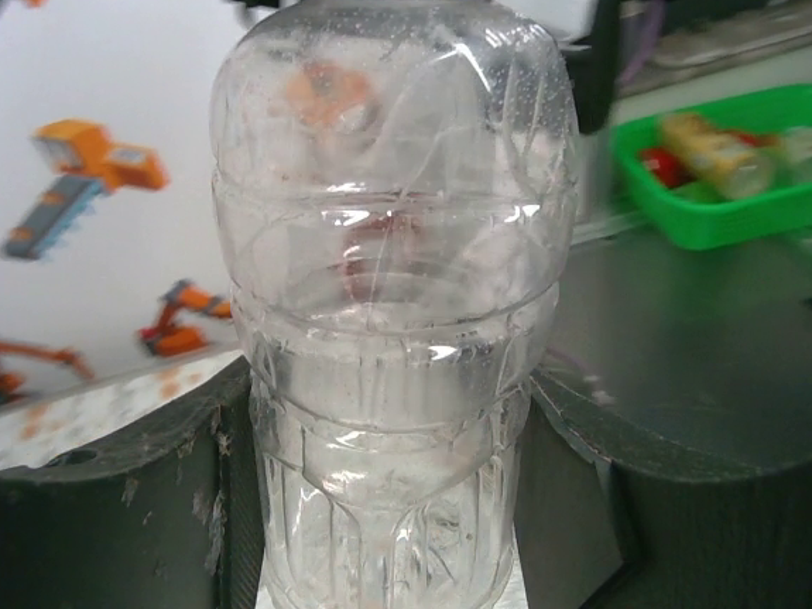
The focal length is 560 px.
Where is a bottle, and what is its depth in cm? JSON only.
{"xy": [713, 156], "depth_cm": 74.4}
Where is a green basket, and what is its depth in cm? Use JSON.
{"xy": [701, 223], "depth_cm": 73.1}
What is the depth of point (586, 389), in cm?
64.1
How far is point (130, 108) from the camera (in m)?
0.642
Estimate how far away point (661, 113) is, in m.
0.877
